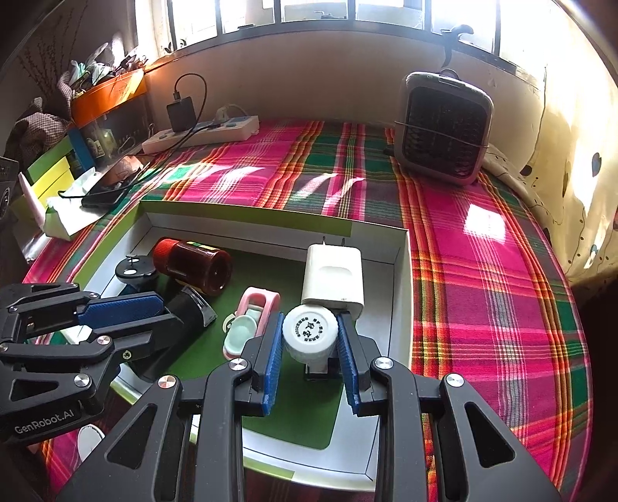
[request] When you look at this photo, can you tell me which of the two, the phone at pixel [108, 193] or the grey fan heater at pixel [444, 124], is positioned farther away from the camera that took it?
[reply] phone
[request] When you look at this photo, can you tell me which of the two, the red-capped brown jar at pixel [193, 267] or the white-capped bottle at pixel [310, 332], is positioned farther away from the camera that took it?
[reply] red-capped brown jar
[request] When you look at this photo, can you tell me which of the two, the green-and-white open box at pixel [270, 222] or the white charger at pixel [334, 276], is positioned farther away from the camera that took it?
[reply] green-and-white open box
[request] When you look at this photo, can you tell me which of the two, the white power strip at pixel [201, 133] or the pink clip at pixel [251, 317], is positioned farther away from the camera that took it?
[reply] white power strip
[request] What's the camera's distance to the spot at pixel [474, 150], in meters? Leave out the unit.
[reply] 0.204
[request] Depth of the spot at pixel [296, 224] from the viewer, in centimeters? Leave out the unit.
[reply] 16.5
